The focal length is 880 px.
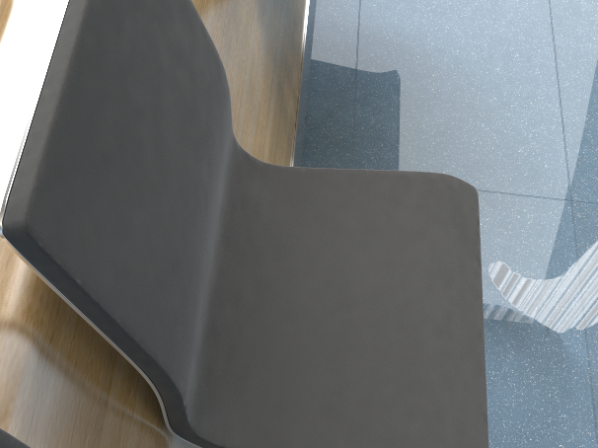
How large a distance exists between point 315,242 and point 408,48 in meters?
0.95

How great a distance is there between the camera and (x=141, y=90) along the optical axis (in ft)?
3.25

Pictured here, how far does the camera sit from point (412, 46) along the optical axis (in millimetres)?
2164

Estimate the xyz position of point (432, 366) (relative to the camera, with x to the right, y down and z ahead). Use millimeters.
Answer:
(190, 203, 1241)

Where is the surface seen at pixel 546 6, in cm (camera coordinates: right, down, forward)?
(64, -56, 229)

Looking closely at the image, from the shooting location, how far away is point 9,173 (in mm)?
909

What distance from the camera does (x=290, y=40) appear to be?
1.95 metres

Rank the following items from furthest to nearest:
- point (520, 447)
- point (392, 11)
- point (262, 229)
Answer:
point (392, 11) → point (520, 447) → point (262, 229)

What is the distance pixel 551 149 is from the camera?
2.02 m

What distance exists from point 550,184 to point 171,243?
119cm

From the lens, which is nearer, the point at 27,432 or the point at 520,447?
the point at 27,432

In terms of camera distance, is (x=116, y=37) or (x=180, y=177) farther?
(x=180, y=177)

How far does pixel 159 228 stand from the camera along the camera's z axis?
39.2 inches

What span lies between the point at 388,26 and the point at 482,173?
0.48m

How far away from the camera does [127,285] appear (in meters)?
0.91

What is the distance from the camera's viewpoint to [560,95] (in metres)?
2.12

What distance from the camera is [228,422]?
119cm

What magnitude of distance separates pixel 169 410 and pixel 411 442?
0.34 m

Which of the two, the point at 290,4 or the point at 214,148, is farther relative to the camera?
the point at 290,4

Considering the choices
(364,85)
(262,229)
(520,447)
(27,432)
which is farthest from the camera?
(364,85)

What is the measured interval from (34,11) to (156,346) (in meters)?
0.42

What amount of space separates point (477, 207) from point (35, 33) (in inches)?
29.8

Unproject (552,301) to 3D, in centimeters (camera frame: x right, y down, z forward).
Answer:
(49, 15, 170)
